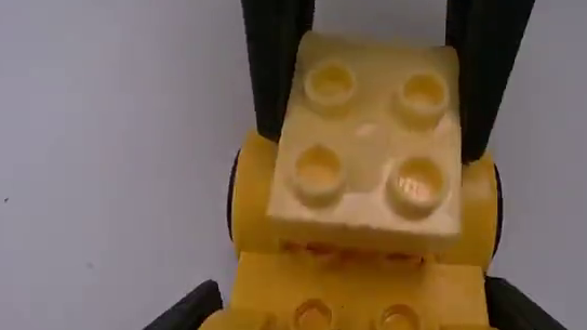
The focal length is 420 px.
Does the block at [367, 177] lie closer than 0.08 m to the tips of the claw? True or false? true
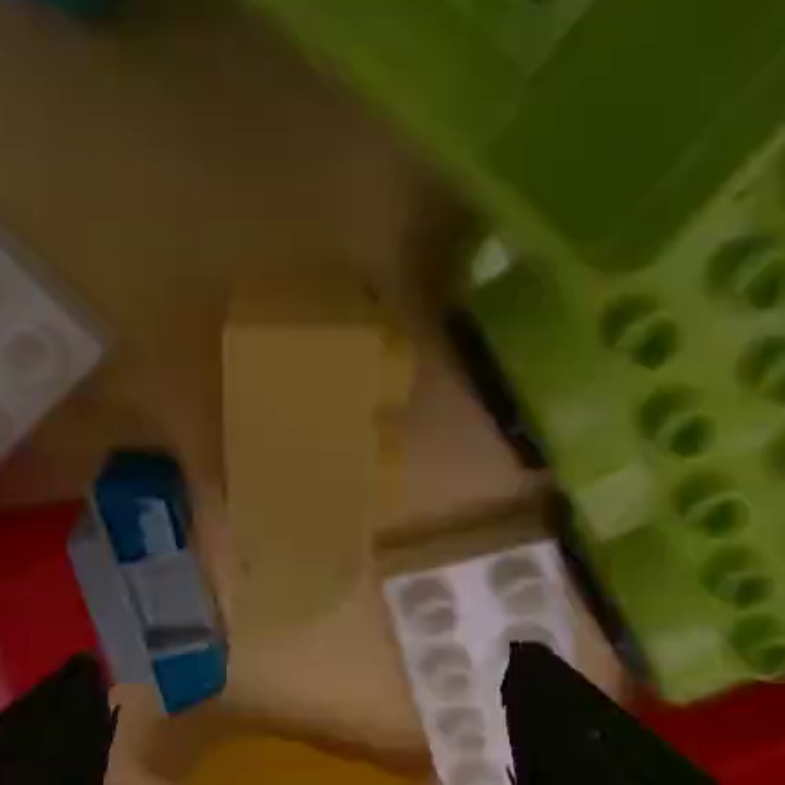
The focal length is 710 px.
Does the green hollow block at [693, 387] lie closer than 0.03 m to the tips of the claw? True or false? false
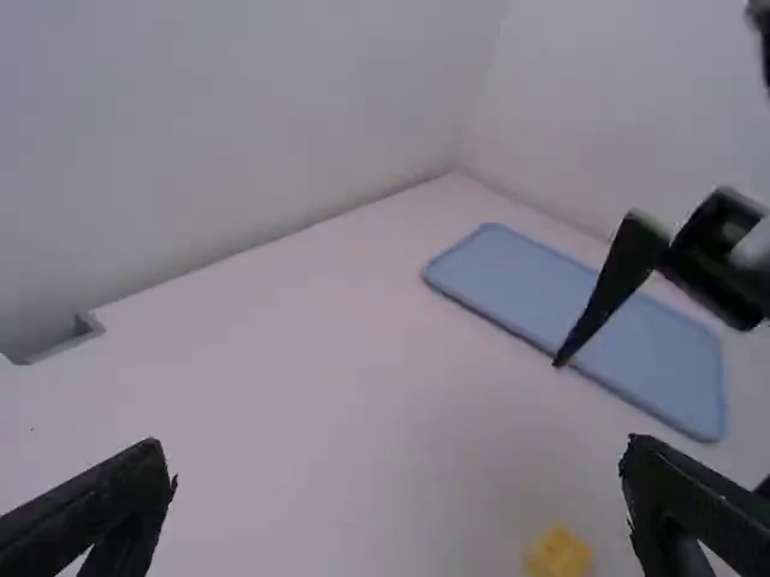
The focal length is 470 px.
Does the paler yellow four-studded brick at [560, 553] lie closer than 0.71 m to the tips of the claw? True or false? true
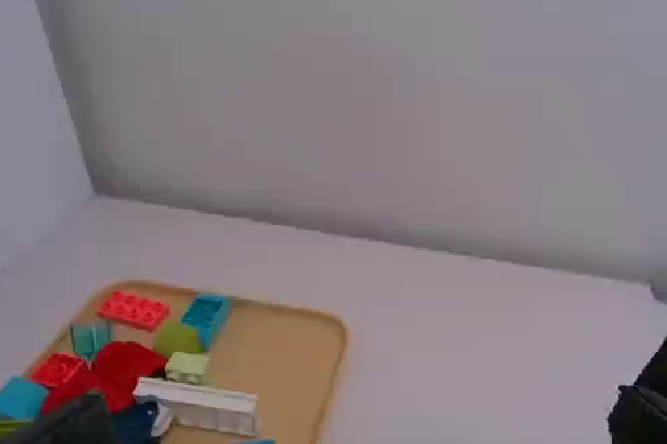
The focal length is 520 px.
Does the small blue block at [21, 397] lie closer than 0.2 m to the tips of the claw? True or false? false
